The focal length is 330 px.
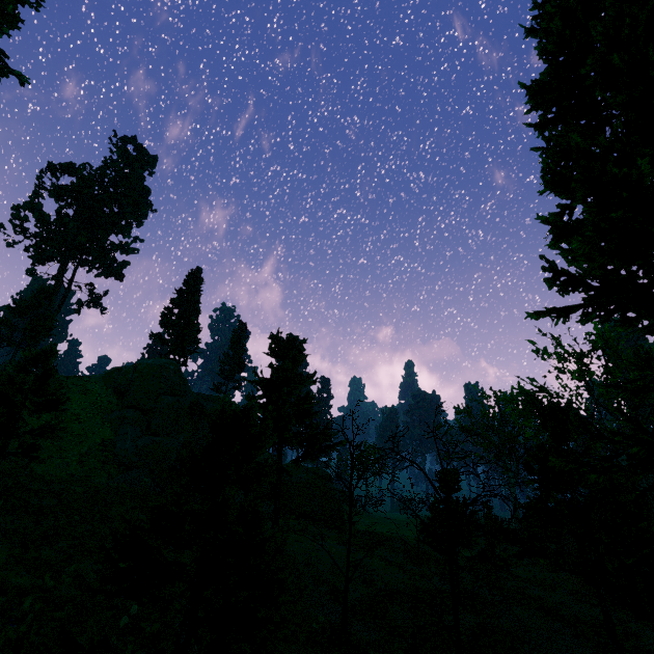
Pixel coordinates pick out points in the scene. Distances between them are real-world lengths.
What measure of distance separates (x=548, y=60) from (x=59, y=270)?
52.2 meters

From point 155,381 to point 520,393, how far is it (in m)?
27.1

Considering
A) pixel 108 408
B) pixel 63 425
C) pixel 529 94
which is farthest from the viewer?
pixel 108 408

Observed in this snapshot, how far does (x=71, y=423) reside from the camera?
24156 millimetres

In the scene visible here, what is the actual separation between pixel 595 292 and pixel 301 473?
2841 cm

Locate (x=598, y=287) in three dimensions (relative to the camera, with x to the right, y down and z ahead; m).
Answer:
(7.50, -1.10, 9.18)

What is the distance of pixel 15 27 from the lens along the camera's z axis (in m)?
21.8

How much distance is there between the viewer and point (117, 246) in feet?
158

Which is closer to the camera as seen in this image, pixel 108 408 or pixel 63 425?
pixel 63 425

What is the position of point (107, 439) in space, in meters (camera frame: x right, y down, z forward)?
(-16.04, 8.23, 24.26)

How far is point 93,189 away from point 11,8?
1225 inches

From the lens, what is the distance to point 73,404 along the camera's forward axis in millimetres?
25561

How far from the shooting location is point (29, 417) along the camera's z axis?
2319 centimetres

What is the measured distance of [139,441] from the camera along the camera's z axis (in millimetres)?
24292

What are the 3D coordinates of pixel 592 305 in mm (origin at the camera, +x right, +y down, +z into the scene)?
(7396, -587, 9268)

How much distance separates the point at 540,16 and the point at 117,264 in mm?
53355

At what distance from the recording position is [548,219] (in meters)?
9.96

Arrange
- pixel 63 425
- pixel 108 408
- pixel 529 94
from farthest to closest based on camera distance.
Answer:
1. pixel 108 408
2. pixel 63 425
3. pixel 529 94

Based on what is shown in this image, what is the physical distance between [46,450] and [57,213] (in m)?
39.6

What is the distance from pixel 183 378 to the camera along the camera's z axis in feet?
97.5

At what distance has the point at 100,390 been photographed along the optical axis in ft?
91.8
